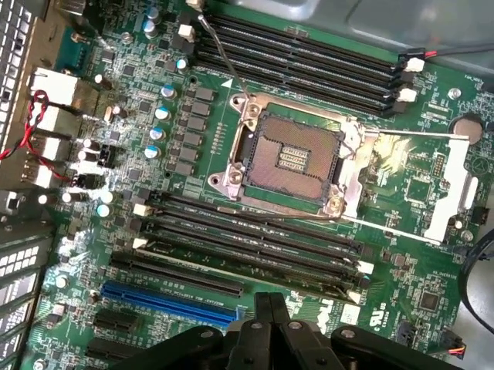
depth to the bare CPU socket located at column 293, row 154 - 21 centimetres.
the bare CPU socket located at column 293, row 154 - width - 6 centimetres.
the ram located at column 255, row 270 camera distance - 19 centimetres.
